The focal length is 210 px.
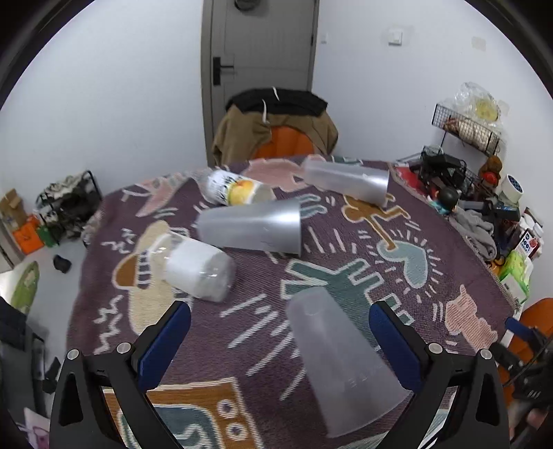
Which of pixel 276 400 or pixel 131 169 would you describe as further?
pixel 131 169

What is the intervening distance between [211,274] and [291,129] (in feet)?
3.18

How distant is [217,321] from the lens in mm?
244

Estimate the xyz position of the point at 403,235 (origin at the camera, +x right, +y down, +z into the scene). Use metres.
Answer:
(0.252, -0.010, 0.378)

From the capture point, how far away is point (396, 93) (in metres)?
0.79

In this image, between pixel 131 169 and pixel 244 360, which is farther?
pixel 131 169

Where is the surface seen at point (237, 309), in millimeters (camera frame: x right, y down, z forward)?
(-52, 89, 258)

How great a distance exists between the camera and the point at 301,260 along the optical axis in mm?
322

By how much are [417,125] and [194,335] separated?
1.16 metres

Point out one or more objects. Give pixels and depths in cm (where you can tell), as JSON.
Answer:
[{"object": "coat", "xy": [242, 131], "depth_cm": 90.2}, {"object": "frosted translucent cup", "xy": [340, 363]}, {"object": "orange-fruit label", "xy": [235, 188], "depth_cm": 35.6}, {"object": "white label", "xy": [194, 266], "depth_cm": 22.7}]

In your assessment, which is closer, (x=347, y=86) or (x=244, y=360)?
(x=244, y=360)

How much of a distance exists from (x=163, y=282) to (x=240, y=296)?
4.66 inches

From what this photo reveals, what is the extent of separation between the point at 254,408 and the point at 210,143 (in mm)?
1728

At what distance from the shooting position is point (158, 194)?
40.1cm

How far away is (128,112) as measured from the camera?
104.7cm

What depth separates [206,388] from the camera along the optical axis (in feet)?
0.59

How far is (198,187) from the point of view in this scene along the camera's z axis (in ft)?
1.40

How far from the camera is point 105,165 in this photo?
121.6 centimetres
